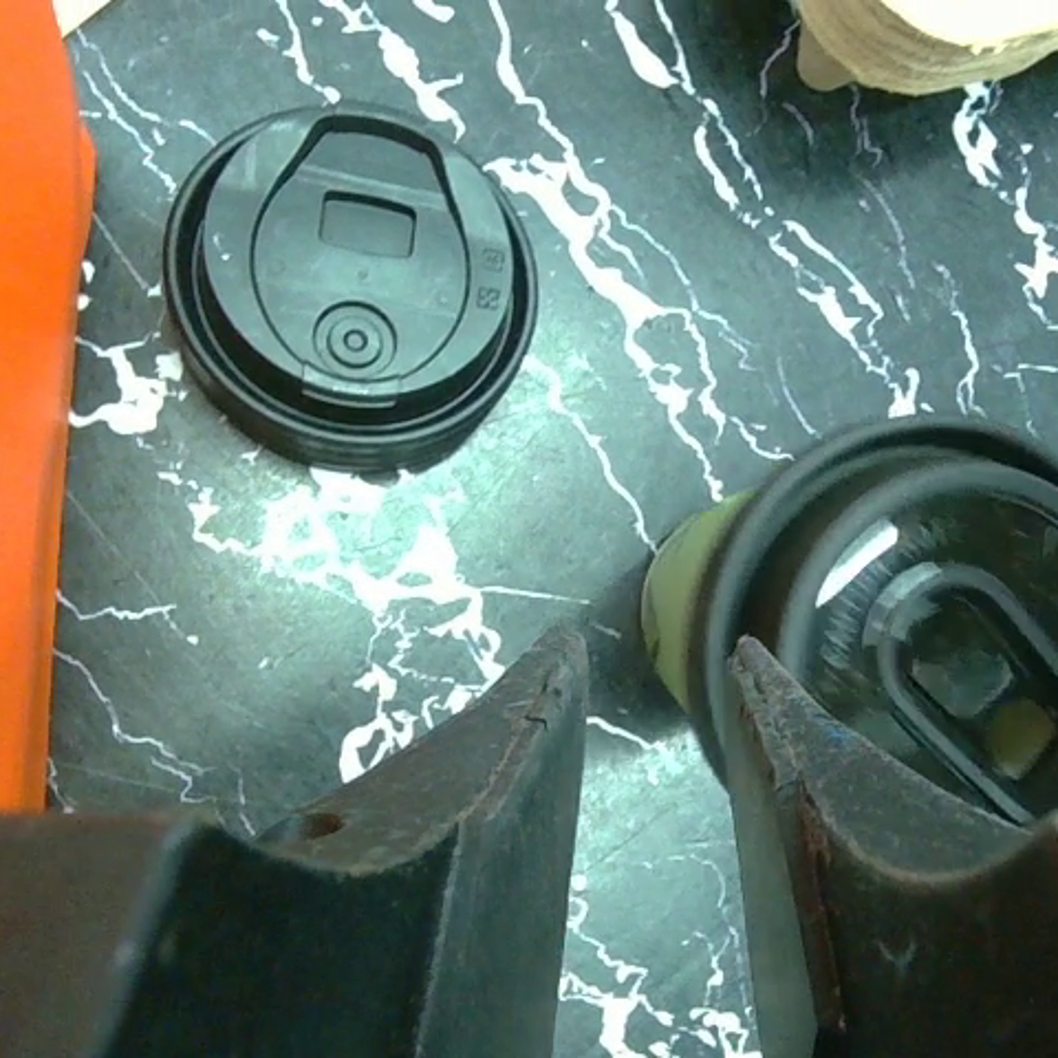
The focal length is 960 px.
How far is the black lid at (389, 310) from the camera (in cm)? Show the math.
Physical span ≈ 8.6 cm
Opposite edges: (175, 203), (514, 372)
Apparent span = √((514 − 175)² + (372 − 203)²) = 379 px
Depth = focal length × physical span / apparent span = 960 × 8.6 / 379 = 21.8 cm
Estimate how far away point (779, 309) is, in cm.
30.4
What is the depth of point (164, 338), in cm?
24.2
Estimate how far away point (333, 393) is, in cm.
21.6
